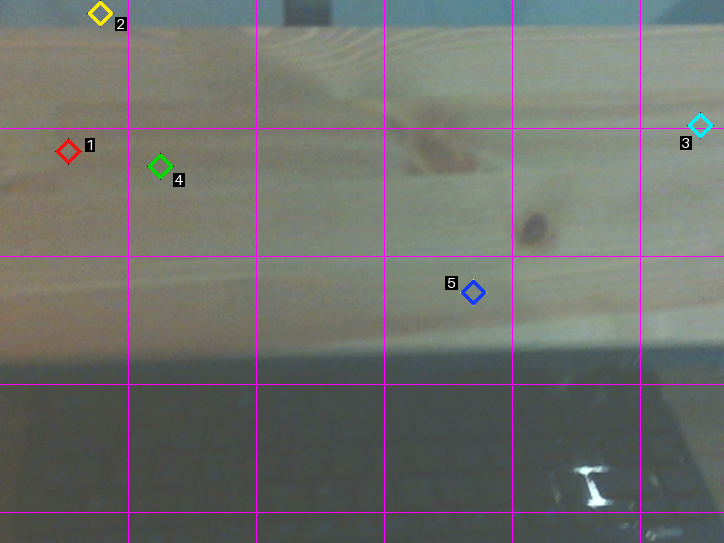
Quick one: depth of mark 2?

93 centimeters.

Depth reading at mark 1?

46 centimeters.

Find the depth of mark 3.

53 centimeters.

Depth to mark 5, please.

47 centimeters.

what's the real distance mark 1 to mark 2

52 centimeters.

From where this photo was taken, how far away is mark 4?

46 centimeters.

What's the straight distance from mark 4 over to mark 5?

16 centimeters.

